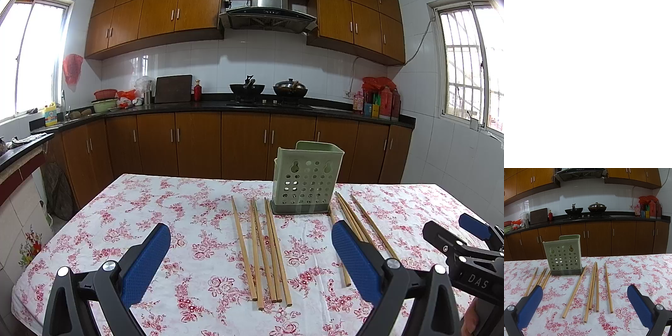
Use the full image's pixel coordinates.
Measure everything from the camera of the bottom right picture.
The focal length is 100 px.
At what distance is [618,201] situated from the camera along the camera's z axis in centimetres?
178.8

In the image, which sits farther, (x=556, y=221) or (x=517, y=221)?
(x=517, y=221)

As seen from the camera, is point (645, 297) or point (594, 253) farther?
point (594, 253)

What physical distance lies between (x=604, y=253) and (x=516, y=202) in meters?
2.264

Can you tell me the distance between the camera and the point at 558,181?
1.551m

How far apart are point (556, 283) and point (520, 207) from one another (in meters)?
2.345

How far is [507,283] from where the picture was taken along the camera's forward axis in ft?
1.056

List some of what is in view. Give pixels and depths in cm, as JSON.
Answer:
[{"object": "pale green perforated utensil holder", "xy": [564, 256], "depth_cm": 35.4}]

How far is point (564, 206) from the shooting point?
183.6 cm

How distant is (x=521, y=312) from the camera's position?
2.25 inches

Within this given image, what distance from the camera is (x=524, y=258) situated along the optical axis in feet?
5.303

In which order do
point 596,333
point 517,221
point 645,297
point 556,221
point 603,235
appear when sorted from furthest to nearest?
1. point 517,221
2. point 556,221
3. point 603,235
4. point 596,333
5. point 645,297

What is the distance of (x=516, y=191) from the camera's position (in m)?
1.336

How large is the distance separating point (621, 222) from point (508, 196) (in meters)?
2.199

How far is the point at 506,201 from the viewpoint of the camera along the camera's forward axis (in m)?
1.479

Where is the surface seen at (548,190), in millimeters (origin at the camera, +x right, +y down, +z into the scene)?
(-794, -1276, 1695)

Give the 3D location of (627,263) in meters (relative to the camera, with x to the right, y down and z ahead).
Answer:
(0.183, 0.050, 0.445)

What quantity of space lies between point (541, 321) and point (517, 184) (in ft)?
7.272
